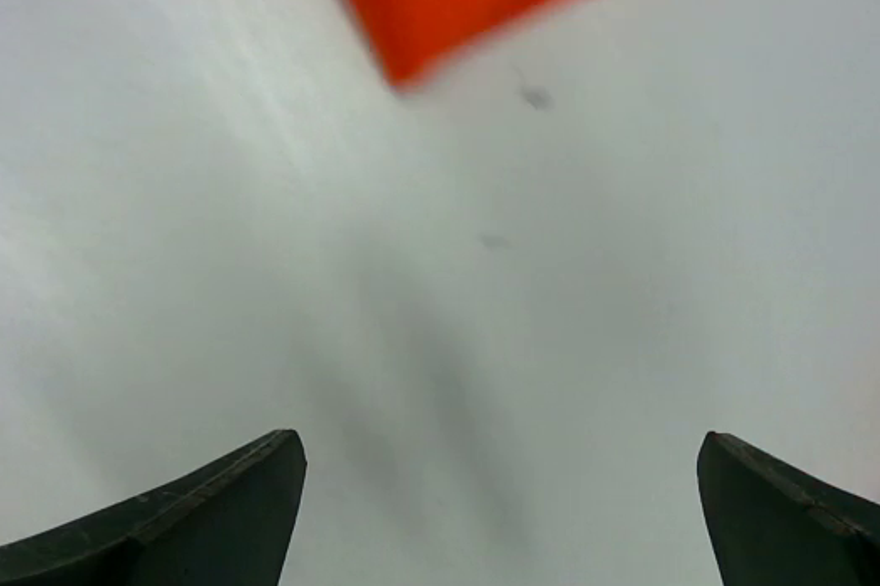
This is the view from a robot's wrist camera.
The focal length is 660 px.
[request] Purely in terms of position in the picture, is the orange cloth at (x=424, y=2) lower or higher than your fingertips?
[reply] higher
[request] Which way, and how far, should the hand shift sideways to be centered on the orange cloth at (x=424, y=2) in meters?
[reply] 0.028 left
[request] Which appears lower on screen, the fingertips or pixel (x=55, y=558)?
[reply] pixel (x=55, y=558)
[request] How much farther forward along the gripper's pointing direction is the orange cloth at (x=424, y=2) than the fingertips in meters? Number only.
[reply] 0.170
